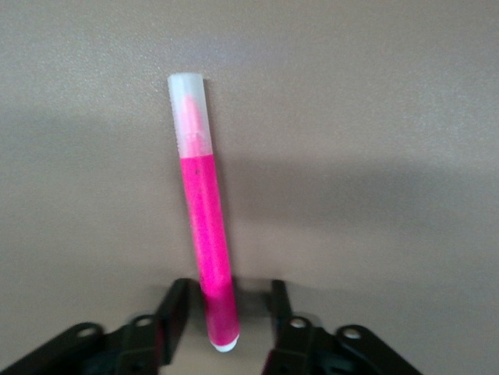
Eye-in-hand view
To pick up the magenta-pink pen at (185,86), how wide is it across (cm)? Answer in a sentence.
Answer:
The true width of the magenta-pink pen at (185,86) is 1.4 cm.
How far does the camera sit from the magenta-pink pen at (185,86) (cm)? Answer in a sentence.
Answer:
From where the picture was taken, the magenta-pink pen at (185,86) is about 12.6 cm away.
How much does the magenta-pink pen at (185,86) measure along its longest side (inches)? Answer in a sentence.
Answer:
The physical length of the magenta-pink pen at (185,86) comes to roughly 5.1 in.
